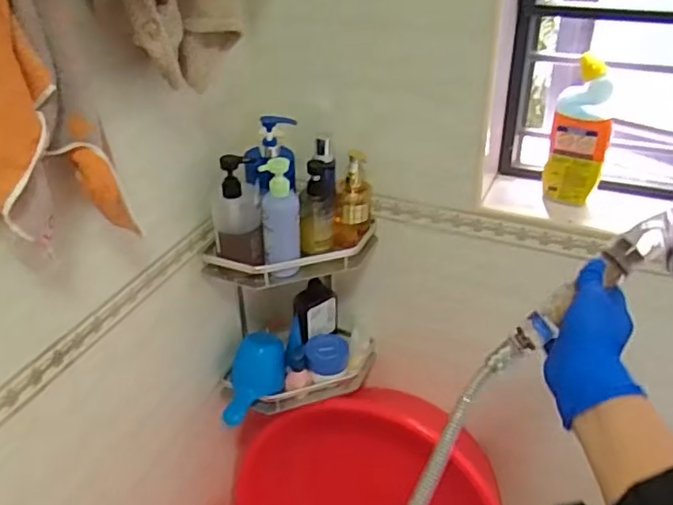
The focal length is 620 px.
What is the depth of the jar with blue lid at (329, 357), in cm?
122.2
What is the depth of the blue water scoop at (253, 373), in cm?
114.9
